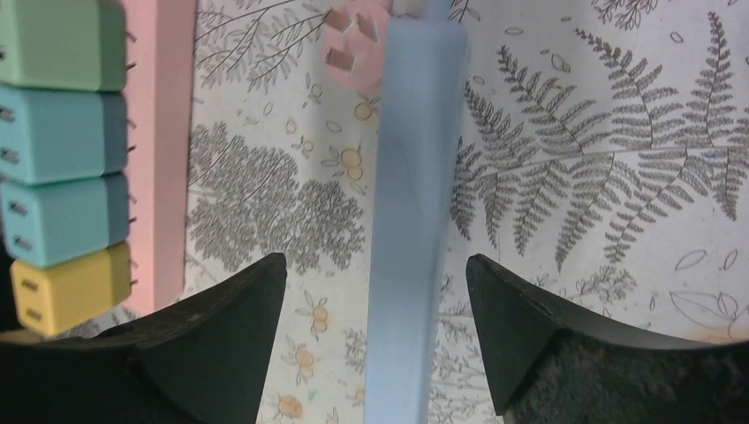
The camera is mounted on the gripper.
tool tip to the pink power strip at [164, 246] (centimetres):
14.9
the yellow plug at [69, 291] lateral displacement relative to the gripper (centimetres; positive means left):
+15.8
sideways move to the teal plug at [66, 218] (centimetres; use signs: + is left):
+14.9
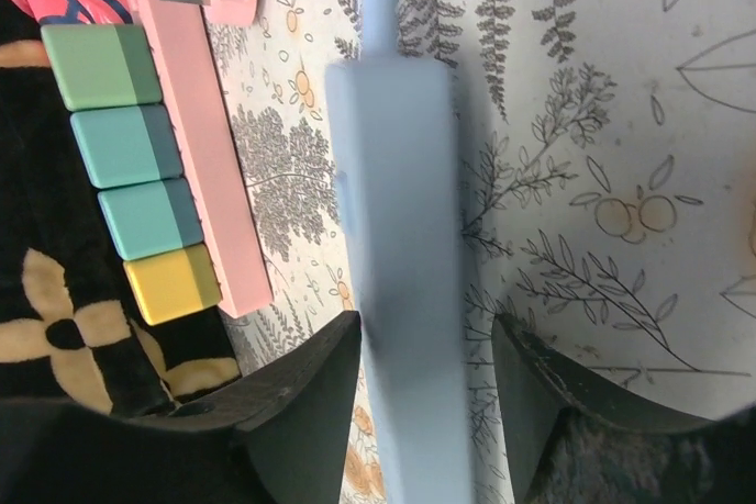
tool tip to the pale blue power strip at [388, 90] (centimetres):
7.0
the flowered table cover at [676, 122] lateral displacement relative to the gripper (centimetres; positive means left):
-5.0
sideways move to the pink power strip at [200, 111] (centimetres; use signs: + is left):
+12.9
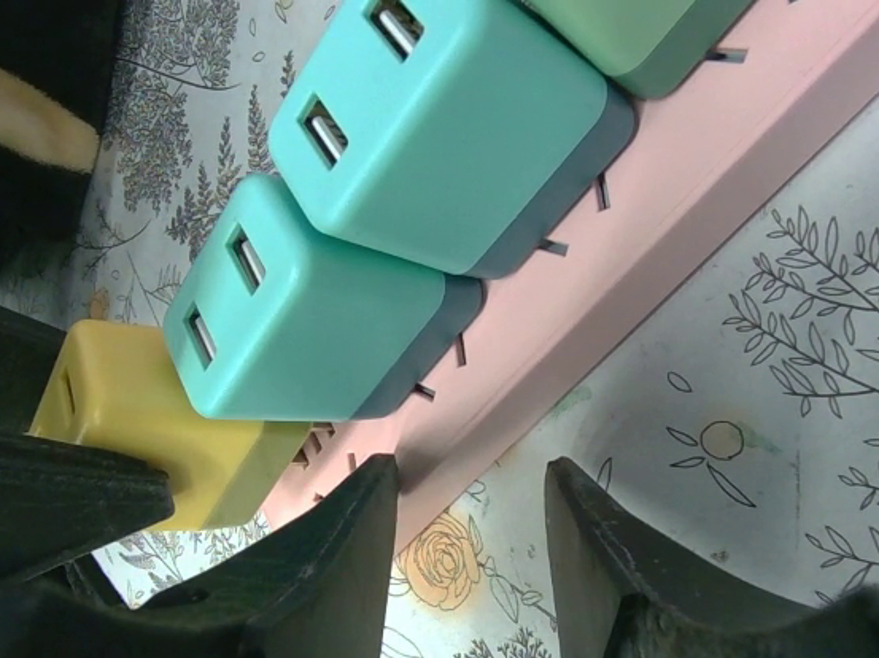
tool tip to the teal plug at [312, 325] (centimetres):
5.4
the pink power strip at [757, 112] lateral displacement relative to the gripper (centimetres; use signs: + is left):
-4.5
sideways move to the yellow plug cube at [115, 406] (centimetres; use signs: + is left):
+6.1
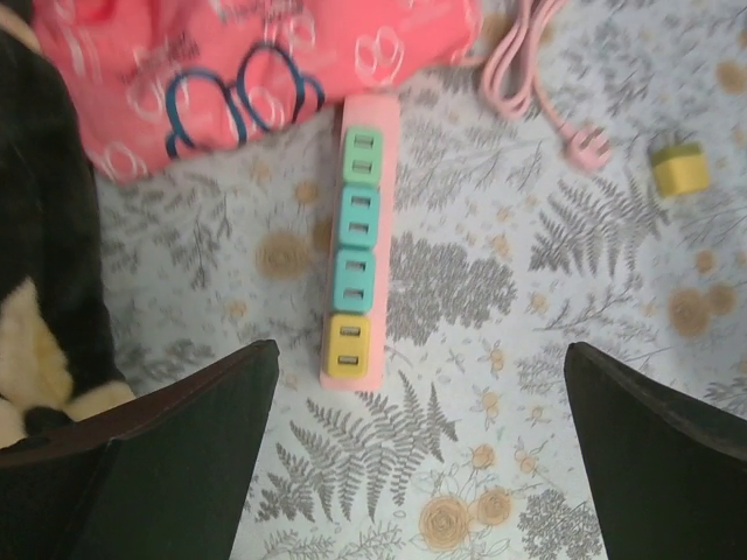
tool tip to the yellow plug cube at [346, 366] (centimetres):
17.1
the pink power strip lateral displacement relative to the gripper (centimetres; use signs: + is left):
+4.4
